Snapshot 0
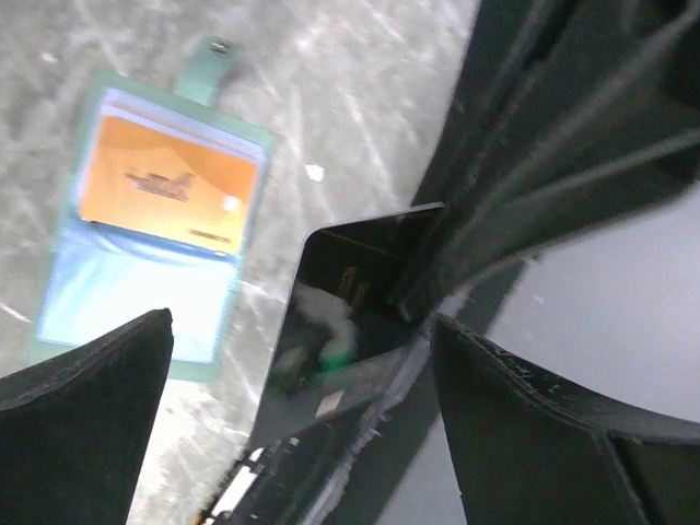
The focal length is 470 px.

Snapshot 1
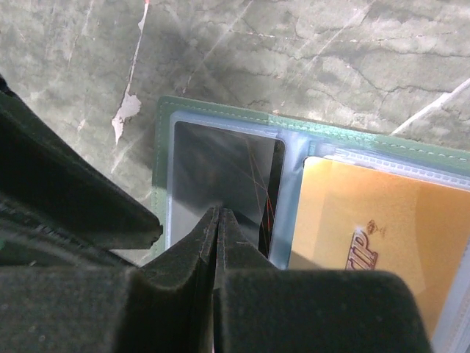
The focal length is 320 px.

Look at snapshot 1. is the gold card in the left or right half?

right

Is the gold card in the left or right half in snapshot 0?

left

